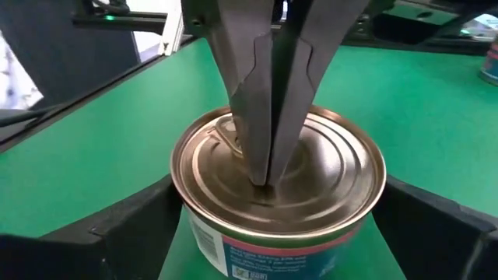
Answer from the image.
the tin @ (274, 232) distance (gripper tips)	35 mm
